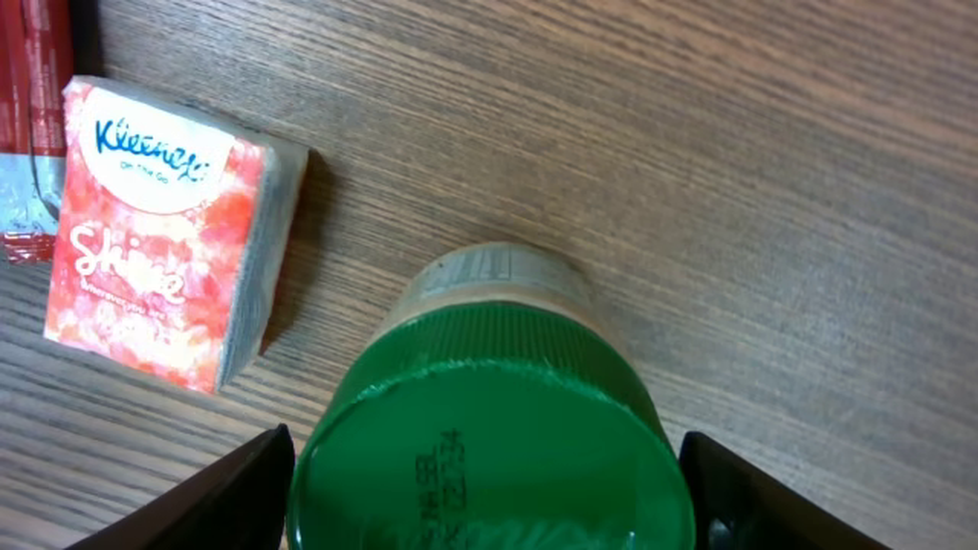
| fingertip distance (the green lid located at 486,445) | 2 cm |
